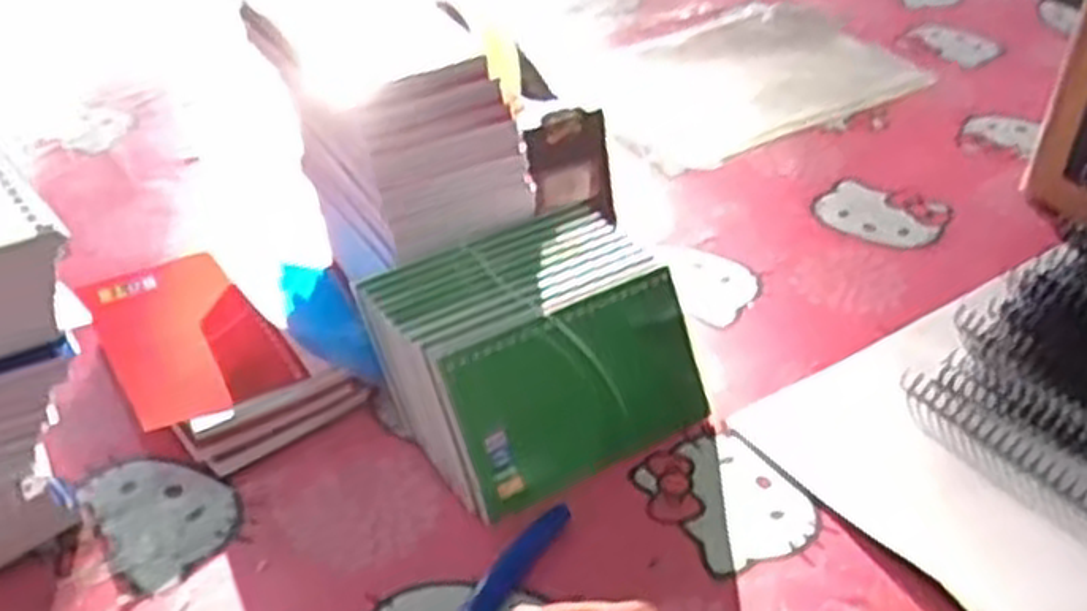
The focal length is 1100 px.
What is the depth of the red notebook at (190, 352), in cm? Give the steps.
Endpoints: (124, 392), (279, 329)
True size ≈ 8.5 cm
Apparent size = √((279 - 124)² + (392 - 329)²) = 167 px
Distance from the camera = focal length · true size / apparent size = 1100 · 8.5 / 167 = 56.0 cm
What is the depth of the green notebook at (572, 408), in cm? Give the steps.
Endpoints: (463, 441), (691, 349)
True size ≈ 11.5 cm
Apparent size = √((691 - 463)² + (441 - 349)²) = 246 px
Distance from the camera = focal length · true size / apparent size = 1100 · 11.5 / 246 = 51.4 cm
